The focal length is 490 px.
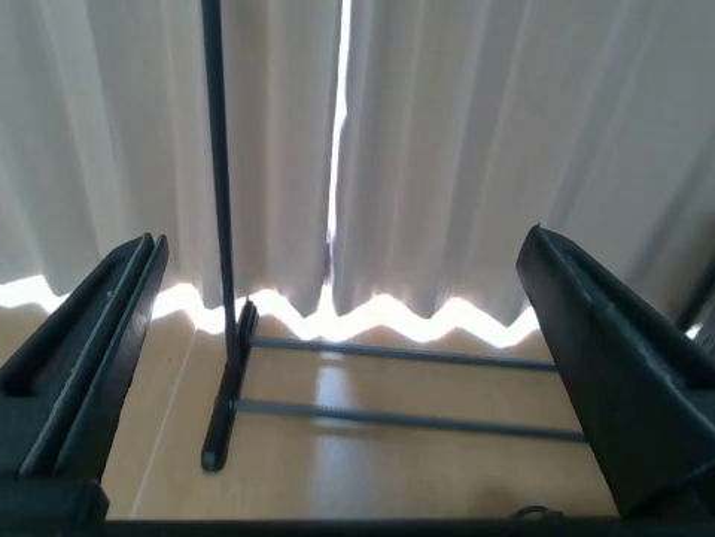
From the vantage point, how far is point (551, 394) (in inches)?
39.72

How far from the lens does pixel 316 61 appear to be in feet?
2.507

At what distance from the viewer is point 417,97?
0.824 metres

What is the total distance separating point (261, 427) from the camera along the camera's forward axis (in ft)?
2.911

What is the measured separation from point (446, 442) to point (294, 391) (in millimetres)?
297

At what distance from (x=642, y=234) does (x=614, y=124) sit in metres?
0.239

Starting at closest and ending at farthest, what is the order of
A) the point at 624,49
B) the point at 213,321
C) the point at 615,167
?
the point at 624,49
the point at 615,167
the point at 213,321

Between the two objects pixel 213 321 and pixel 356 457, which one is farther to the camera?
pixel 213 321

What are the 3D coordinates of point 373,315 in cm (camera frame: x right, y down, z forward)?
(3.1, 10.2, 110.7)

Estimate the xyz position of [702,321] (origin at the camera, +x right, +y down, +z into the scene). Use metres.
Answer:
(0.573, 0.088, 0.885)

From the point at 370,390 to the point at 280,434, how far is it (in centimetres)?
19.9

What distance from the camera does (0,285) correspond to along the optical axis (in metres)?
1.072

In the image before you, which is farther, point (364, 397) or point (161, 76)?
point (364, 397)

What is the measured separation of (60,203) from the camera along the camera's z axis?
0.943 meters

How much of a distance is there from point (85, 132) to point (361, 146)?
0.503 meters

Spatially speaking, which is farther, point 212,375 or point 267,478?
point 212,375

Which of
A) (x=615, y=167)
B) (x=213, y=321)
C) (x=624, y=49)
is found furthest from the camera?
(x=213, y=321)

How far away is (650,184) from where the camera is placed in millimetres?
924

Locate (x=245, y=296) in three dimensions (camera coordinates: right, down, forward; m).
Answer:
(-0.257, 0.060, 1.094)

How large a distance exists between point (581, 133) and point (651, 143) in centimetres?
14.0

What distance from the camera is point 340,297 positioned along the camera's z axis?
105.5 centimetres

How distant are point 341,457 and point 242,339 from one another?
1.013 ft

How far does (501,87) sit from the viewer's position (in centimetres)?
81.6
